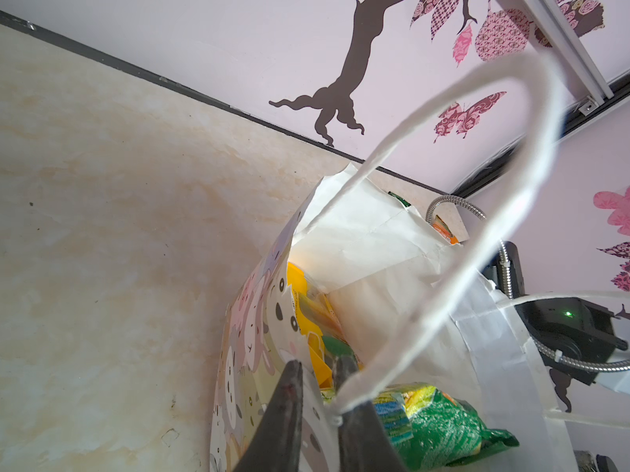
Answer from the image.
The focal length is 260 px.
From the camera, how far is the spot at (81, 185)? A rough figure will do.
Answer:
~33 cm
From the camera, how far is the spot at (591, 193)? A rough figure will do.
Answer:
~67 cm
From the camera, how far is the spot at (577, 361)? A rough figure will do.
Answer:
~27 cm
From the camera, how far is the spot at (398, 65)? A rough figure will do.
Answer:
~54 cm
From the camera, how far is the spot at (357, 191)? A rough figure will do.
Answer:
~18 cm
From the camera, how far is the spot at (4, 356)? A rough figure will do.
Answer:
~24 cm
